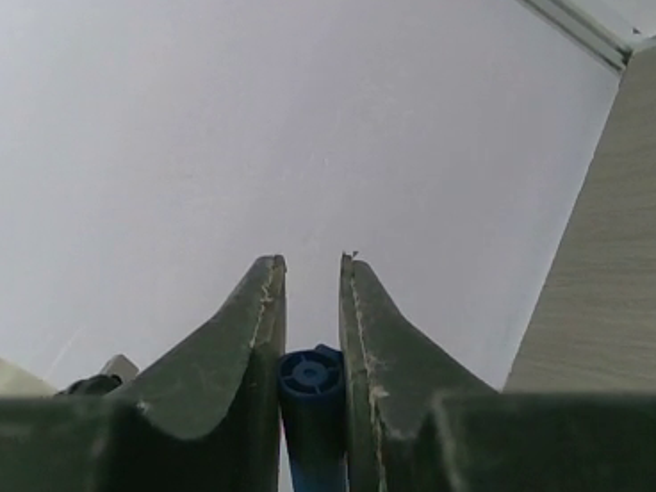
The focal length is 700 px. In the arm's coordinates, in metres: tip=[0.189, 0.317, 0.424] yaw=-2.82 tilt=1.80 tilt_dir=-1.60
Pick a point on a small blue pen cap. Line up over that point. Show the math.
Small blue pen cap: at (314, 403)
Going straight down, the gripper lands: right of the picture
Error right in the picture ≈ 0.003 m
Error up in the picture ≈ -0.041 m
Picture right, in the arm's axes = (cos(yaw), sin(yaw)) = (cos(-2.82), sin(-2.82)) = (-0.949, -0.316)
Picture up, in the arm's axes = (-sin(yaw), cos(yaw)) = (0.316, -0.949)
Move = error right · picture right + error up · picture up = 0.003 · (-0.949, -0.316) + (-0.041) · (0.316, -0.949) = (-0.016, 0.038) m
Goal = tip + move = (0.189, 0.317) + (-0.016, 0.038) = (0.173, 0.355) m
Distance to move = √((-0.016)² + 0.038²) = 0.041 m
Lined up to begin with (within 0.02 m)? 0.041 ≥ 0.02, so no
